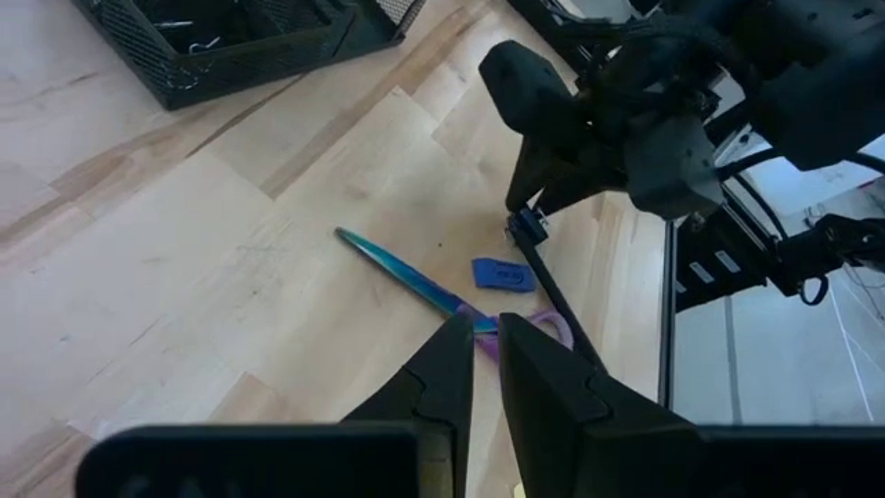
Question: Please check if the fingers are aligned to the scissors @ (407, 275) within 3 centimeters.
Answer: no

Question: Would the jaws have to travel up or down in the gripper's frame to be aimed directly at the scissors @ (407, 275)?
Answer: down

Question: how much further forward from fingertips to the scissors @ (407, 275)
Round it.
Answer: about 15 centimeters

